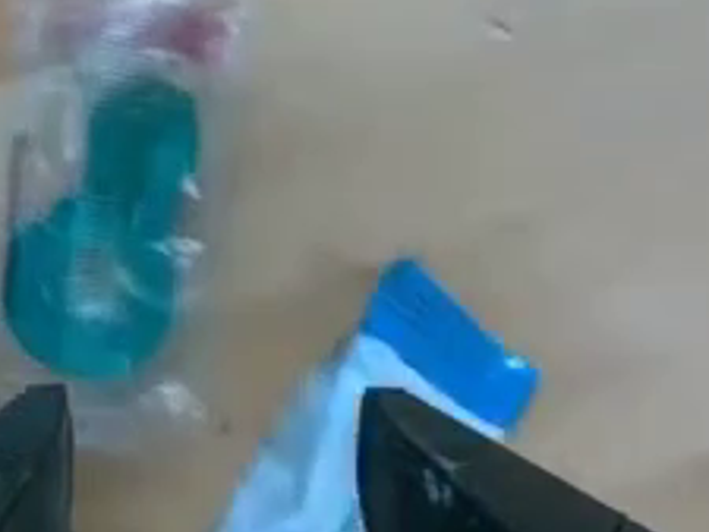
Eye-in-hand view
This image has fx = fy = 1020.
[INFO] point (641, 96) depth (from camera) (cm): 16.9
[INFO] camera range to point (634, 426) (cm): 17.1
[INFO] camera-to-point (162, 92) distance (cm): 14.9
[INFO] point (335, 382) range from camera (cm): 15.0
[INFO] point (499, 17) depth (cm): 16.4
